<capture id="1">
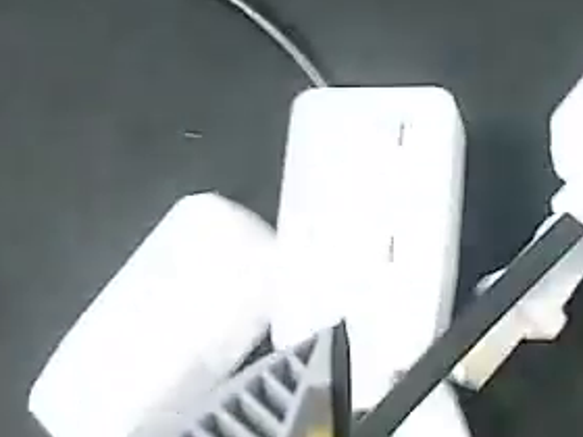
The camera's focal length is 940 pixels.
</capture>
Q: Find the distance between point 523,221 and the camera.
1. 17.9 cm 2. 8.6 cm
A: 1.
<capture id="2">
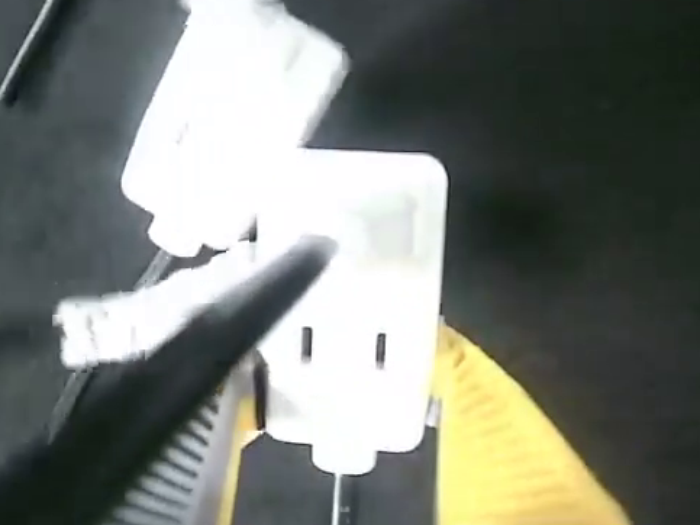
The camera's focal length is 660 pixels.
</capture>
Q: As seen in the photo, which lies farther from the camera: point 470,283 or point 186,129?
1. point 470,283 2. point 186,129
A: 1.
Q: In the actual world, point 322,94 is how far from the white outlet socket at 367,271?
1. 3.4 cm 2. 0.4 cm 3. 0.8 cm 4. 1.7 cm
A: 1.
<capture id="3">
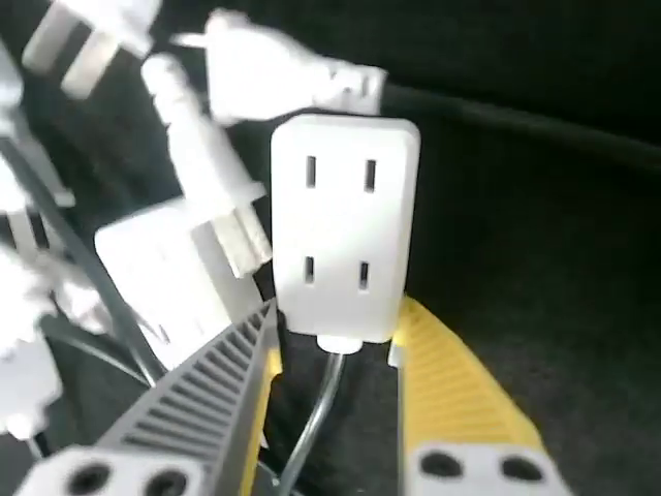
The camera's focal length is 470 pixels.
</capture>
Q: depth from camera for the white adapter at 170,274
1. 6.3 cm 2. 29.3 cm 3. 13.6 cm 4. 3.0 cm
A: 3.
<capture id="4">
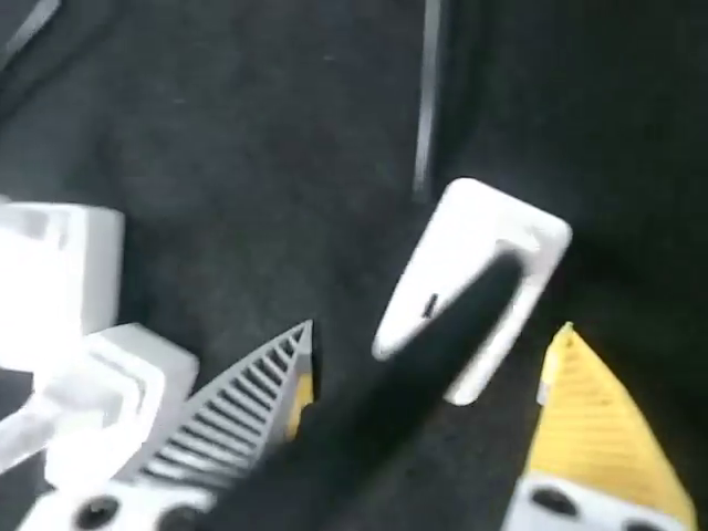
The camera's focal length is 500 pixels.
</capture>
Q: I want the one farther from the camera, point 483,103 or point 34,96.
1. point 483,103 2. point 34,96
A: 2.
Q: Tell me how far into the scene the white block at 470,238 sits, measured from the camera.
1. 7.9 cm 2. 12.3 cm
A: 2.
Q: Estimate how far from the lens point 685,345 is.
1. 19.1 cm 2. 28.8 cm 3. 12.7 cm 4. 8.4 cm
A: 3.
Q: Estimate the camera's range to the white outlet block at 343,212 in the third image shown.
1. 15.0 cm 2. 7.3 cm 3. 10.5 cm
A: 3.
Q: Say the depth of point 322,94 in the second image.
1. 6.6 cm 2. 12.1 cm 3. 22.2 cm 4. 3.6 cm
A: 2.
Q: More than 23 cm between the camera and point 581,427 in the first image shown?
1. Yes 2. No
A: 2.
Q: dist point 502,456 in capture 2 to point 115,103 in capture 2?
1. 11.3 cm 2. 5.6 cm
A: 1.
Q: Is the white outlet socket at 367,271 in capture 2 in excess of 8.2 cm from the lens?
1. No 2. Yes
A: 2.
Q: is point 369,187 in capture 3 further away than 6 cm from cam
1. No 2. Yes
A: 2.
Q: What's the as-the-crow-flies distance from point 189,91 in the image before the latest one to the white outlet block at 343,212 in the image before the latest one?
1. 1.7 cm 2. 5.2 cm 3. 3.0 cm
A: 2.
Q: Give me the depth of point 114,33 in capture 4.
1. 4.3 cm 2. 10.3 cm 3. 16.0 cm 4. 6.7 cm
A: 3.
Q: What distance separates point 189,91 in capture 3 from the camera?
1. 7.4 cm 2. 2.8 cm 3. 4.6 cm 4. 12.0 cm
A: 4.
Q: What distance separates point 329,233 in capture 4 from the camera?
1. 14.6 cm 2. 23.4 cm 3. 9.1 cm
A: 1.
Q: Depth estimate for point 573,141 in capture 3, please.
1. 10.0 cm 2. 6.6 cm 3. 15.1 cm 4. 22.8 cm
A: 1.
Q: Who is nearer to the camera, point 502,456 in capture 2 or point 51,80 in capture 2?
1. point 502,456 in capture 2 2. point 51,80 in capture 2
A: 1.
